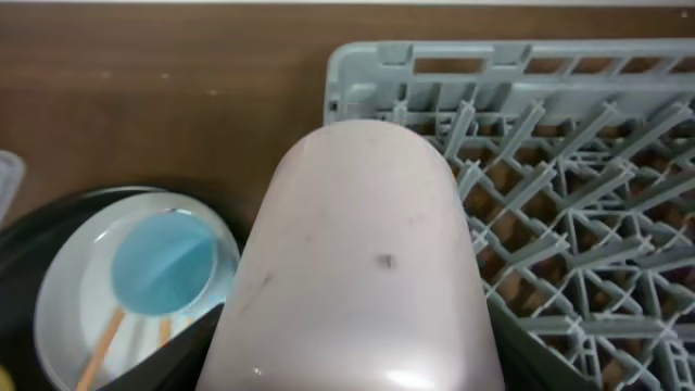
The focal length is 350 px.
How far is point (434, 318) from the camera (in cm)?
6.5
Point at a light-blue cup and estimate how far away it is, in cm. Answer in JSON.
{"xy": [165, 260], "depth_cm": 28.0}
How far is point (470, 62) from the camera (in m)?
0.34
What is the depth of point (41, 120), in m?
0.42
